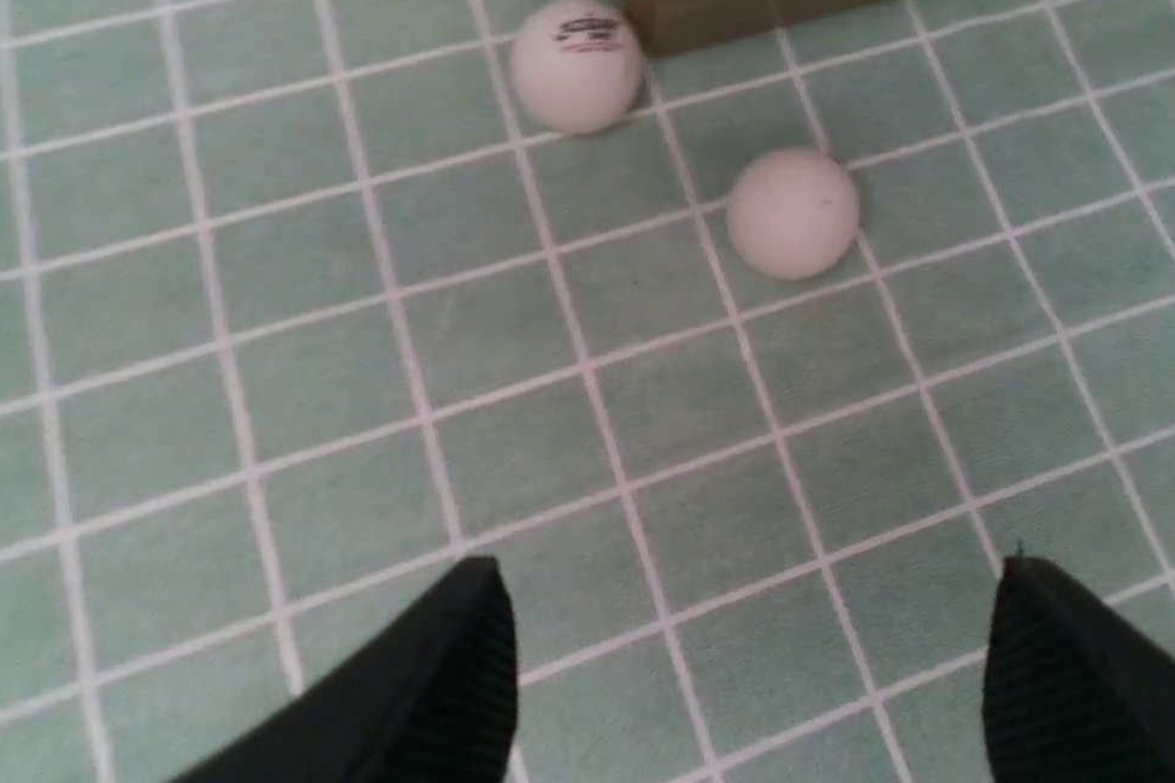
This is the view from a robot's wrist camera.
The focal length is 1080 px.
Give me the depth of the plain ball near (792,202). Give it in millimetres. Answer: 313 millimetres
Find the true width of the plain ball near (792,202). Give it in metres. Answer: 0.040 metres
